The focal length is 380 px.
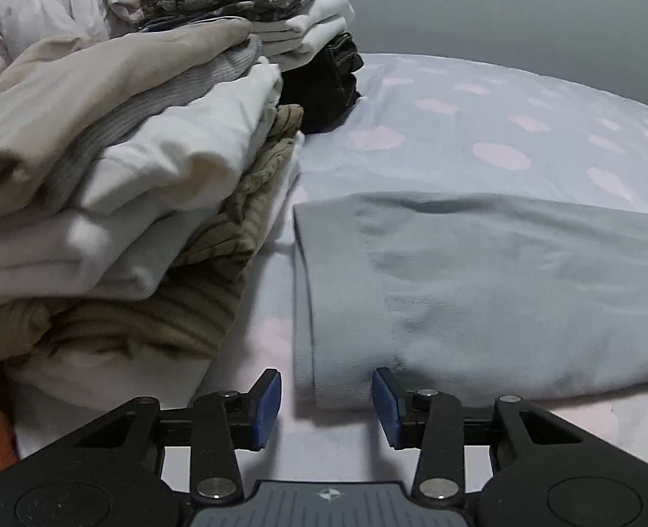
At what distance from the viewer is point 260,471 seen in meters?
0.15

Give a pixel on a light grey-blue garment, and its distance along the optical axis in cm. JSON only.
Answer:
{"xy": [505, 284], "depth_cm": 20.4}

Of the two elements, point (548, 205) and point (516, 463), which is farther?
point (548, 205)

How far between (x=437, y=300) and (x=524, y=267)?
0.08 meters

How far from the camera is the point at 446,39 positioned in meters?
1.57

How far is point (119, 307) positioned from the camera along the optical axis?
0.14 meters

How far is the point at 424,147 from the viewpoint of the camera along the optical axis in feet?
1.34

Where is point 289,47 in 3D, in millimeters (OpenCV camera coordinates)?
(-37, -234, 359)

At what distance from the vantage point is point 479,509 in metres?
0.05

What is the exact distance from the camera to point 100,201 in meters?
0.11

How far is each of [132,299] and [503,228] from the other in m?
0.24

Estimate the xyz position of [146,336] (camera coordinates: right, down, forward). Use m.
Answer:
(-0.072, 0.029, 0.138)

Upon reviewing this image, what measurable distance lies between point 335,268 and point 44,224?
0.488ft

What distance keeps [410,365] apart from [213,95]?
0.17 m

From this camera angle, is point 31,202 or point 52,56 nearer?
point 31,202

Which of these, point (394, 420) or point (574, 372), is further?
point (574, 372)

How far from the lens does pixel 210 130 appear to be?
0.453 feet

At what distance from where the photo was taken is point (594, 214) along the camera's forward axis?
0.908 feet
